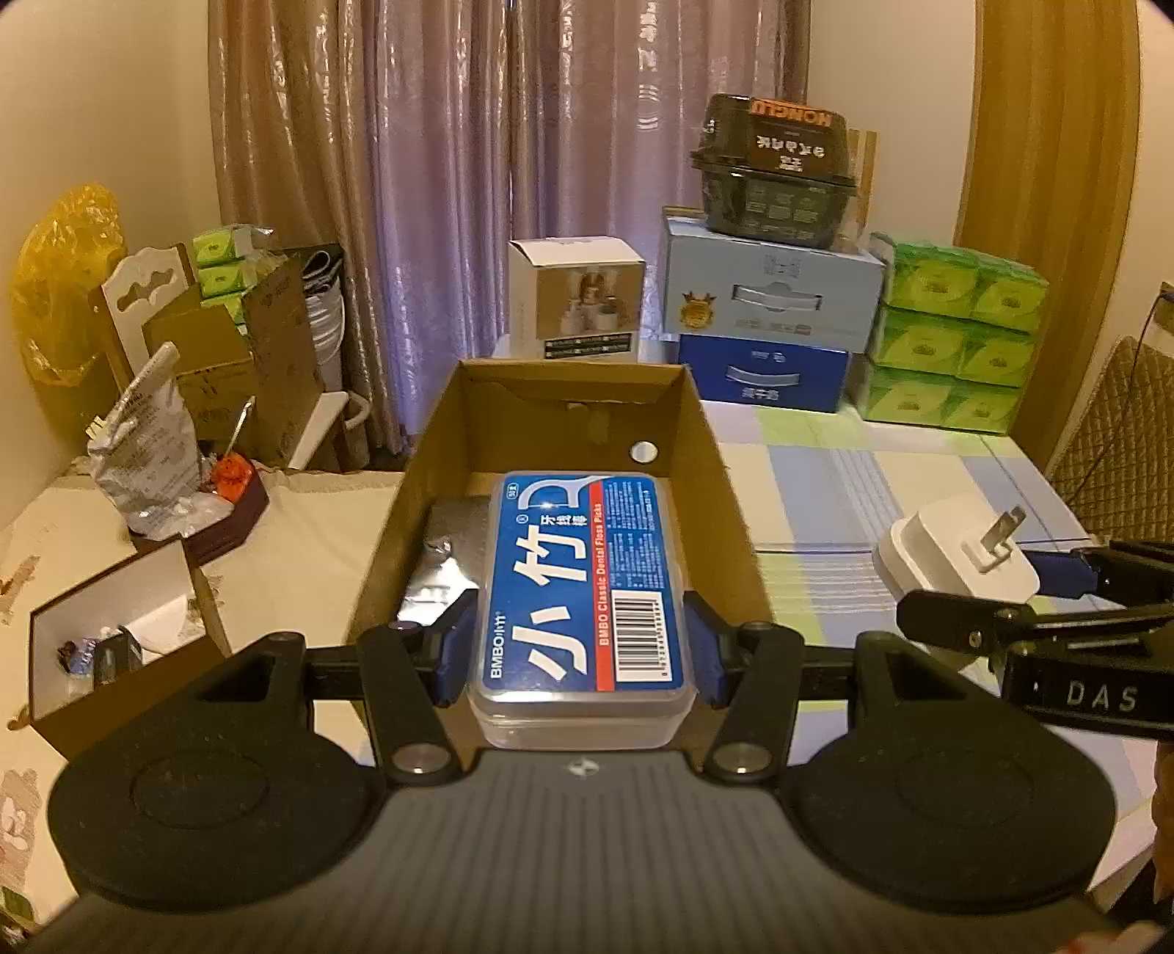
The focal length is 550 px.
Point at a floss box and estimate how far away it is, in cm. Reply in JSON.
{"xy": [580, 588], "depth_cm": 13.6}
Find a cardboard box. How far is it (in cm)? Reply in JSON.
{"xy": [734, 514], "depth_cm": 33.5}
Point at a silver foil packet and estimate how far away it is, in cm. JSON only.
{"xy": [448, 551], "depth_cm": 34.7}
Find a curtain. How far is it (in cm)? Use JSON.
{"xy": [441, 147], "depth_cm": 137.0}
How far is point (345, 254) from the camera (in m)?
1.459
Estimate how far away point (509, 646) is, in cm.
12.3
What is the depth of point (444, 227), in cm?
152.3
